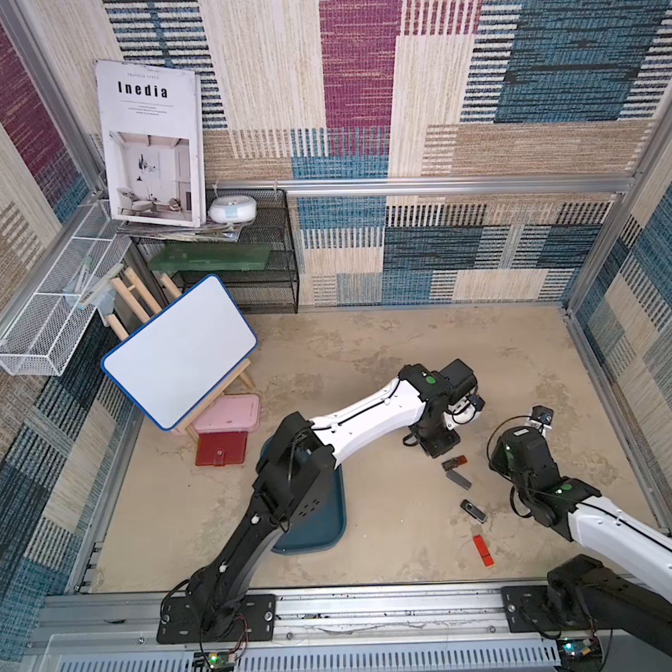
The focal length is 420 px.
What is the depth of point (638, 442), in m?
1.006
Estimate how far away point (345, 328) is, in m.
1.197
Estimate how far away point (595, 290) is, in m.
1.166
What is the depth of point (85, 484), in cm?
89.4
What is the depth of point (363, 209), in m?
1.032
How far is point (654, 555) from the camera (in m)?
0.494
